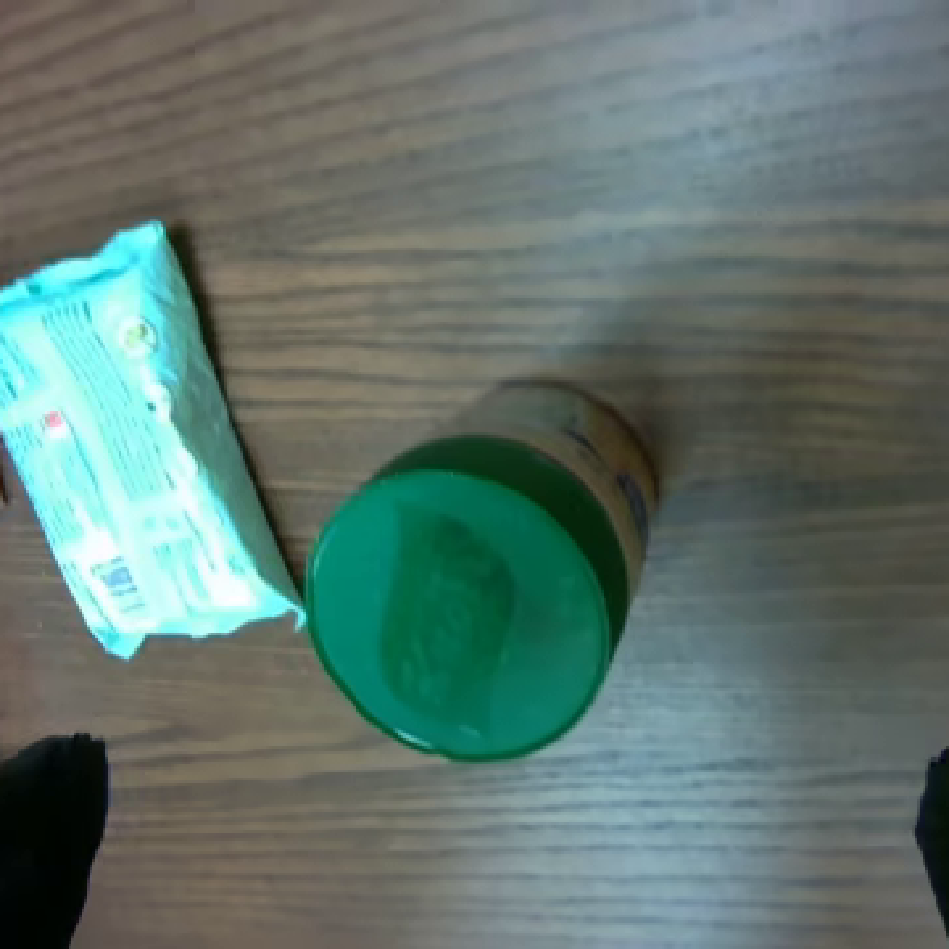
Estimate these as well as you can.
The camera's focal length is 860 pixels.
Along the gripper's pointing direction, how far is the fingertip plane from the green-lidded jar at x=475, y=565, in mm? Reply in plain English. The axial distance from the jaws to the green-lidded jar at x=475, y=565 is 74 mm.
